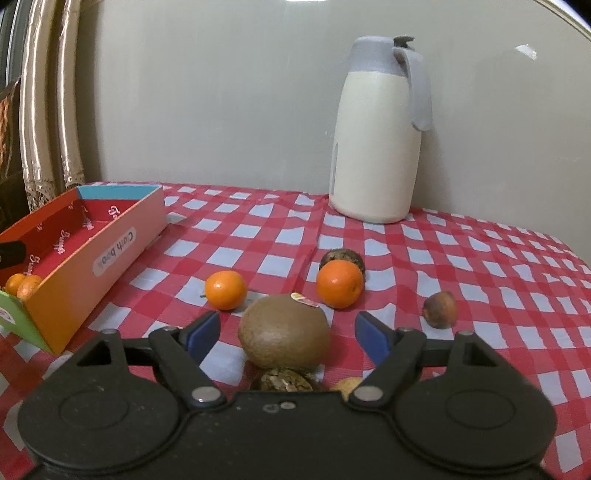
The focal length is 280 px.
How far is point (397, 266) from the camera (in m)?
0.270
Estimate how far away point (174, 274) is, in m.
0.252
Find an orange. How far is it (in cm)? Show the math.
Pixel: (339, 280)
Edges: (328, 305), (350, 261)
Span in pixels = √((350 − 328)² + (305 − 261)²) = 49 px
True span ≈ 3.9 cm
Depth = focal length × true span ÷ span in pixels = 280 × 3.9 ÷ 49 = 22.3 cm
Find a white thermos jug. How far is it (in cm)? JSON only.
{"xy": [384, 107], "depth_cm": 29.7}
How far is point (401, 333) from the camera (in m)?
0.089
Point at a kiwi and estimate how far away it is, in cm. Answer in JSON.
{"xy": [282, 332], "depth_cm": 15.3}
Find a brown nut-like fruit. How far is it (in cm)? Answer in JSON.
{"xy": [440, 310], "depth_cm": 18.8}
